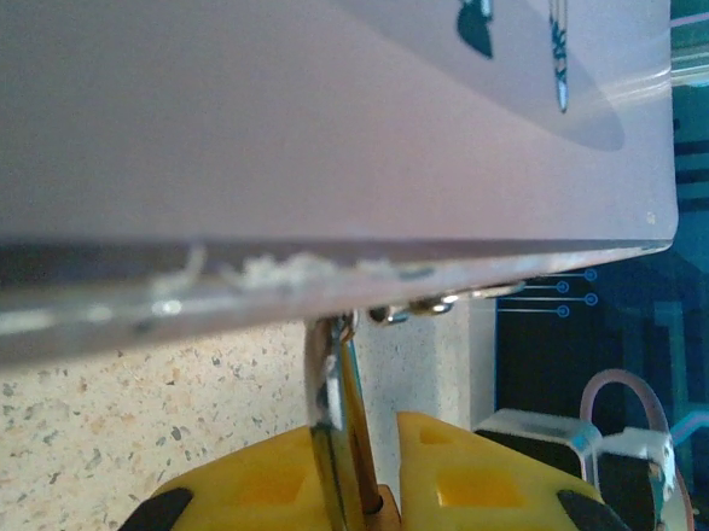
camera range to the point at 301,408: 21.0 cm
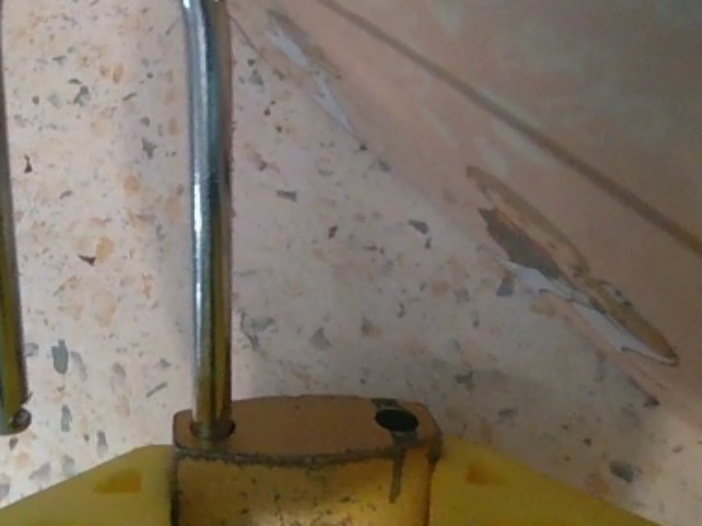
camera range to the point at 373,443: 8.1 cm
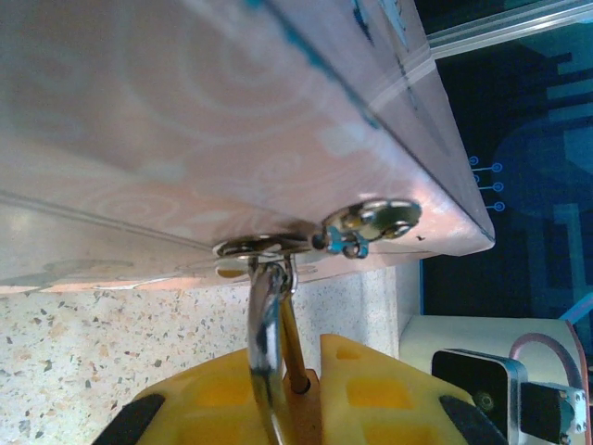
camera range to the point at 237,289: 20.7 cm
